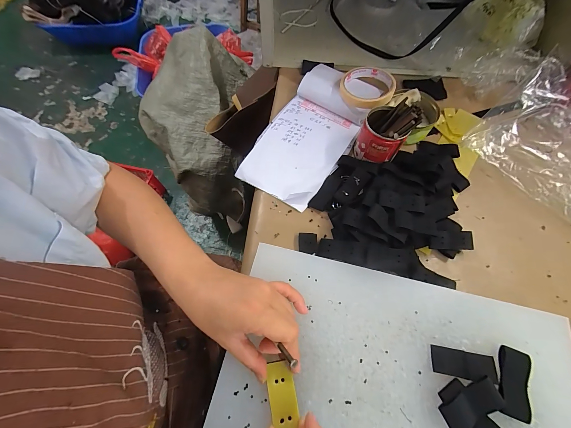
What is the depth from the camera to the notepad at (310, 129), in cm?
40.5
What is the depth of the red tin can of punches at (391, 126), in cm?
36.1
